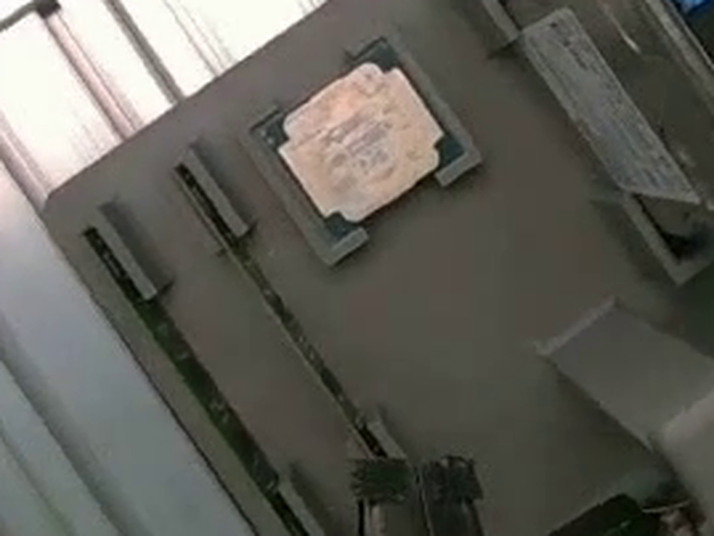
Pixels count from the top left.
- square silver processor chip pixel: <357, 147>
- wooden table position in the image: Wooden table not found.
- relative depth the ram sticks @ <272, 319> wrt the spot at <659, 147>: 93 mm.
